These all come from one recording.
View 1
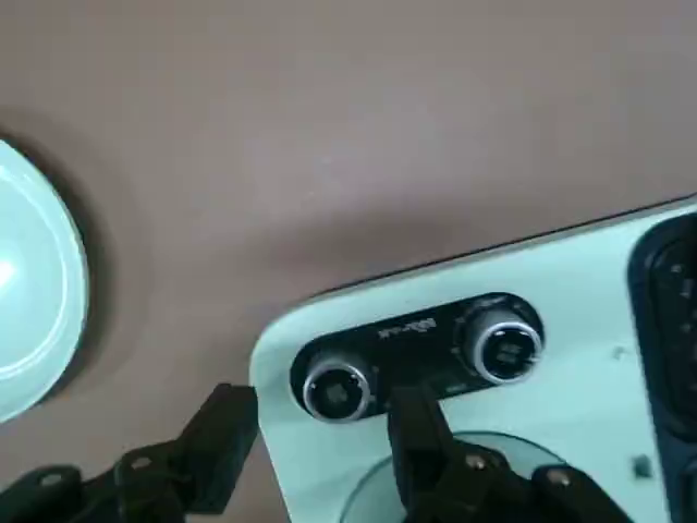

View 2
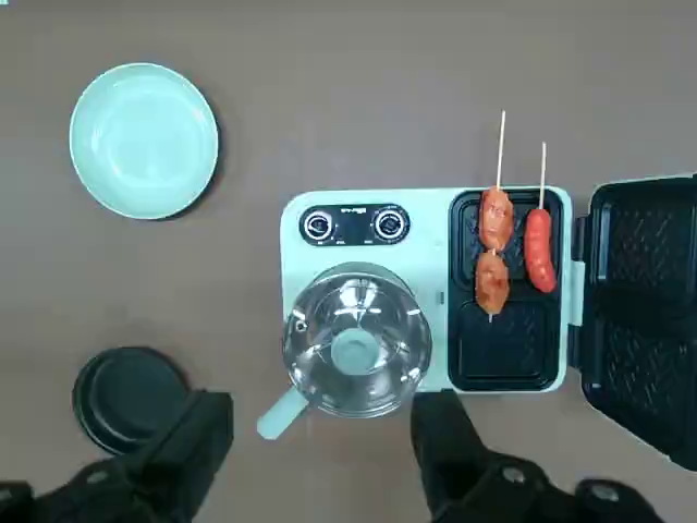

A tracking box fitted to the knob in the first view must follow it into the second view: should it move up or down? up
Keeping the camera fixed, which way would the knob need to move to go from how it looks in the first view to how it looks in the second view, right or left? left
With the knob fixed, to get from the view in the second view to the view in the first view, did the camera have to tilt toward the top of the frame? yes
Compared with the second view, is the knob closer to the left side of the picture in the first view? no
